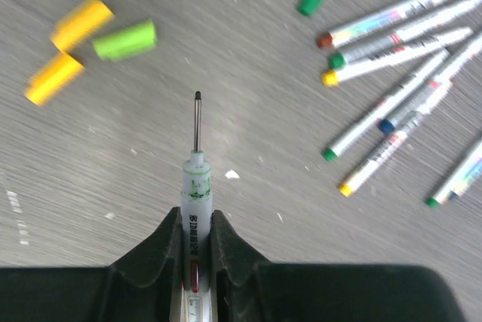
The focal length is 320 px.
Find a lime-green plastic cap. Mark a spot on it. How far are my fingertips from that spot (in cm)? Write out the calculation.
Where the fingertips would meet: pixel (195, 216), depth: about 14.9 cm
Lime-green plastic cap: pixel (131, 41), depth: about 20.8 cm
Ahead = object depth - fingertip depth = 20.8 - 14.9 = 5.9 cm
Right of the fingertips: about -4.3 cm
Down from the fingertips: about -10.9 cm
Straight-line distance = sqrt(ahead^2 + right^2 + down^2) = sqrt(5.9^2 + (-4.3)^2 + (-10.9)^2) = 13.1 cm
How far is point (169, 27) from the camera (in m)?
0.217
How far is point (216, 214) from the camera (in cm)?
13.4
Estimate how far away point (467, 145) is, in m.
0.300
